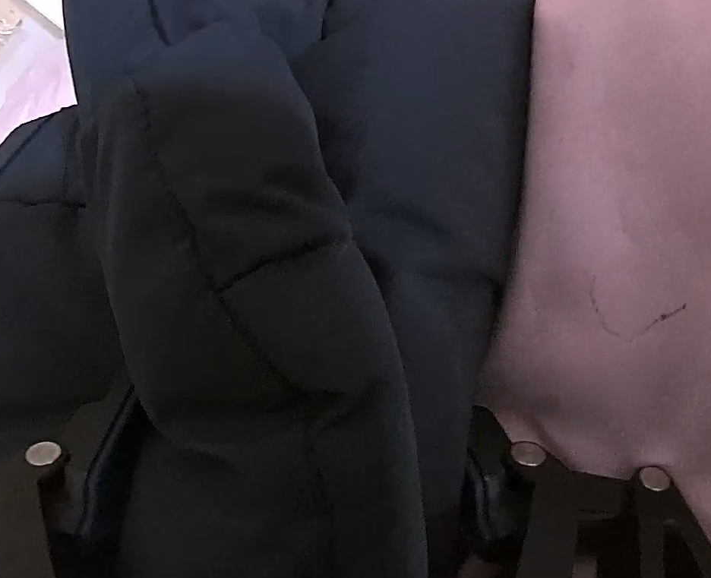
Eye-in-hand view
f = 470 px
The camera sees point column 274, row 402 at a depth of 0.077 m.
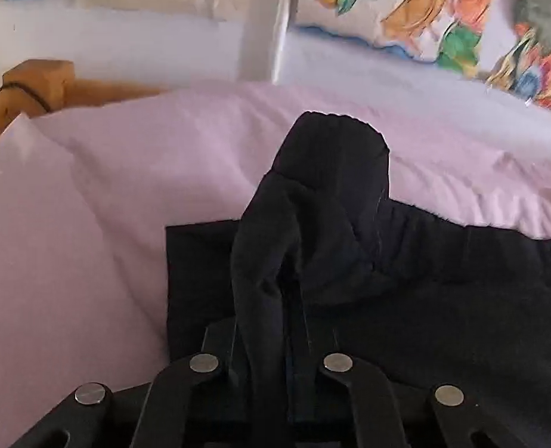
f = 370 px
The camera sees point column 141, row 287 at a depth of 0.210 m.
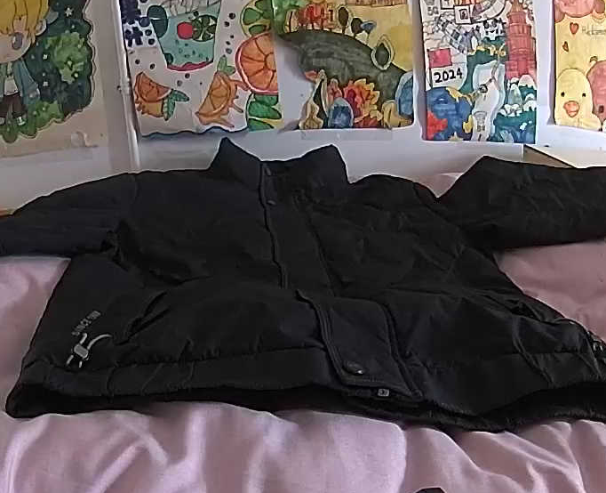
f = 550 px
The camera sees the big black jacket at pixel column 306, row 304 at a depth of 0.363 m.
